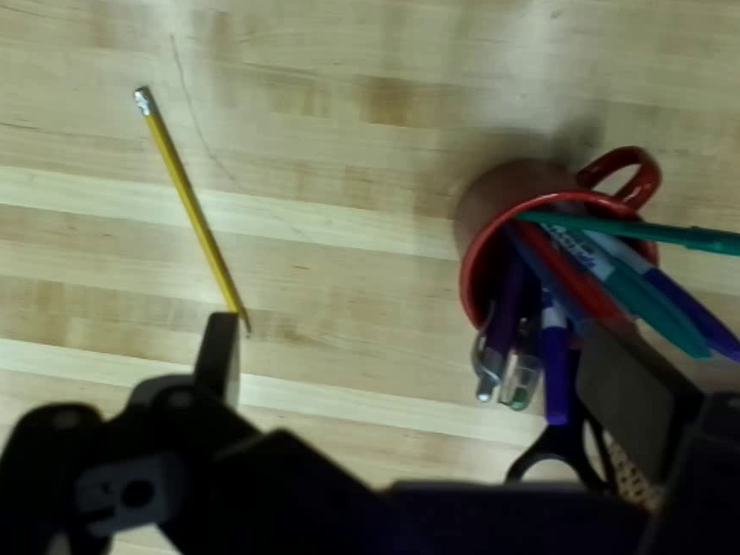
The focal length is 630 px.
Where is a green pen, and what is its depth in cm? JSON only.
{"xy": [636, 294], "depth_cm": 28.0}
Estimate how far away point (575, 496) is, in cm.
9.4
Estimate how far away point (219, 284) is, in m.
0.414
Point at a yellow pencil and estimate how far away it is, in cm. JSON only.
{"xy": [144, 98], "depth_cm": 37.0}
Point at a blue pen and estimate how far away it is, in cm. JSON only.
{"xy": [553, 315], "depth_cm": 29.4}
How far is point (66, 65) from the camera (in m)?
0.373
